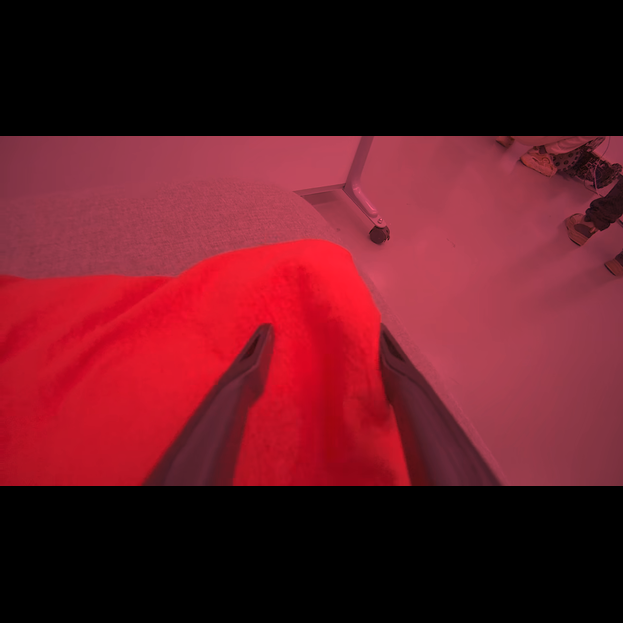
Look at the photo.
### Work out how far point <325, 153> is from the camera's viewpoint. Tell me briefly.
I'd say 63.3 centimetres.

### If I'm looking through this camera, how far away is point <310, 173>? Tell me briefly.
Somewhere near 65.2 centimetres.

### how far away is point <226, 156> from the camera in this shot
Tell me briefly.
Point <226, 156> sits about 50.8 centimetres away.

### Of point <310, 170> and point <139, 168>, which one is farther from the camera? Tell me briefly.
The farther one is point <310, 170>.

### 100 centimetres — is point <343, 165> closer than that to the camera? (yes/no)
yes

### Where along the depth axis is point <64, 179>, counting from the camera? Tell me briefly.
I'd estimate 39.4 centimetres.

